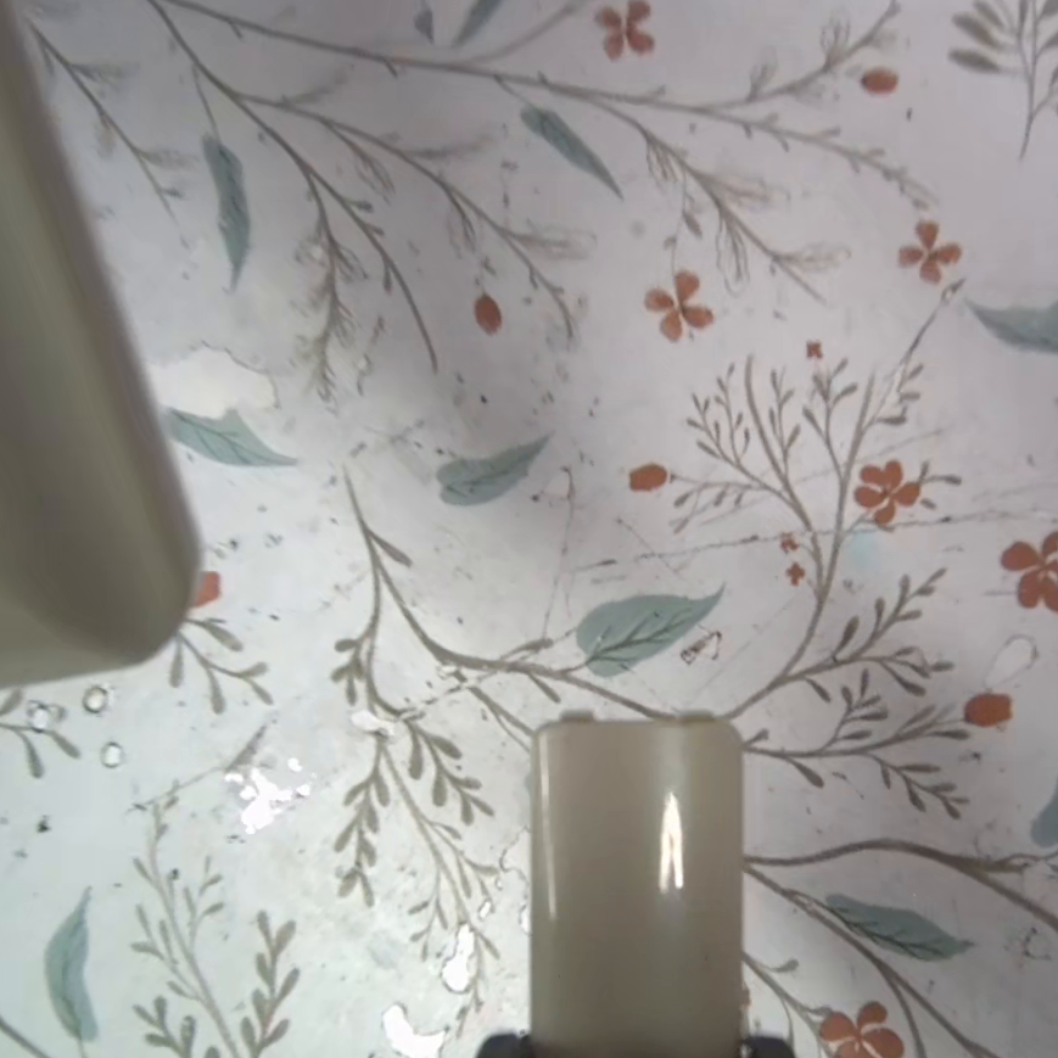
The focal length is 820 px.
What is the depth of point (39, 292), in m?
0.071
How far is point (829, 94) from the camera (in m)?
0.181
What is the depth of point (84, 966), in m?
0.171
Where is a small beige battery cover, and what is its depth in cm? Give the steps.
Position in the image: (634, 783)
Edge pixels: (531, 1012), (742, 1012)
Size in the image = 742 − 531 = 211 px
Physical size ≈ 2.3 cm
Distance = focal length × physical size / size in the image = 820 × 2.3 / 211 = 8.9 cm
